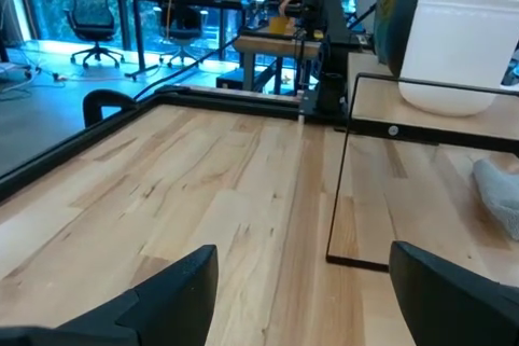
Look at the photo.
Would the white mug near (464,36) remain out ahead of the end effector after it moves 0.09 m forward? Return a boolean. -> True
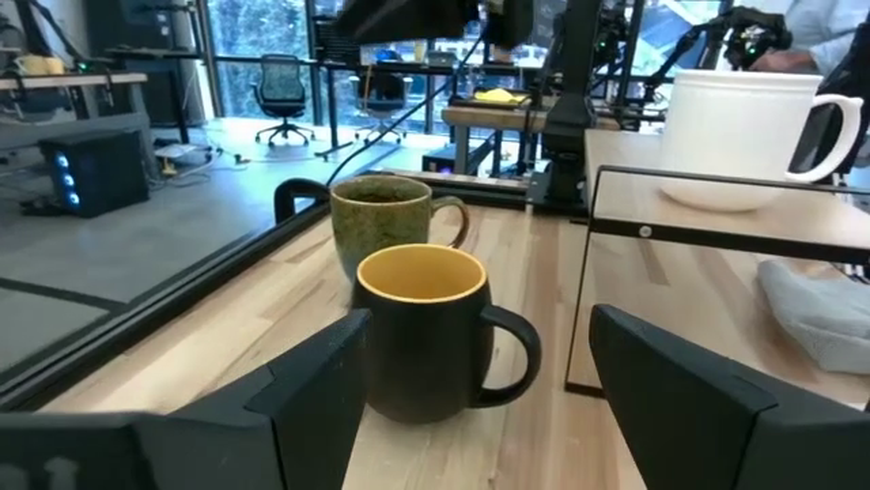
Would the black mug near (422,286) remain out ahead of the end effector after it moves 0.09 m forward? Return a boolean. -> True
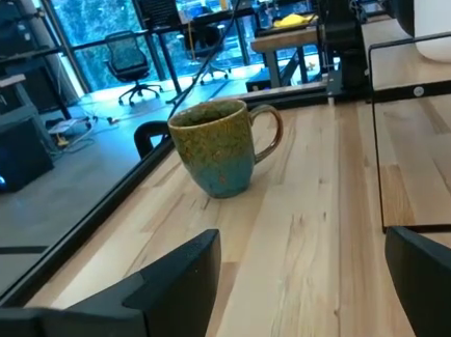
Would the white mug near (448,12) remain out ahead of the end effector after it moves 0.1 m forward? Return a boolean. -> True
